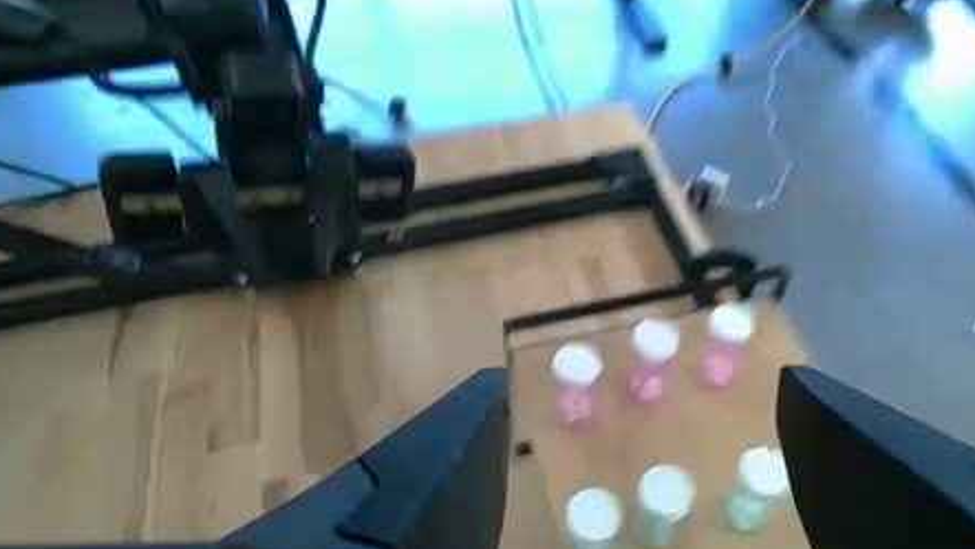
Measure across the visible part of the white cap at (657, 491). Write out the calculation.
True size ≈ 2.8 cm
Opposite edges: (638, 491), (693, 491)
Size in the image = 693 - 638 = 55 px
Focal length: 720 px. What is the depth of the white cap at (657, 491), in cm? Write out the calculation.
Depth = focal length · true size / size in the image = 720 · 2.8 / 55 = 36.7 cm
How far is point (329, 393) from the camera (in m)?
0.631
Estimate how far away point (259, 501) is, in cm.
56.5
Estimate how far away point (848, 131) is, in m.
2.279
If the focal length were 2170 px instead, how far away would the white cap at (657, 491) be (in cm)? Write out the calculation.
Depth = focal length · true size / size in the image = 2170 · 2.8 / 55 = 110.5 cm
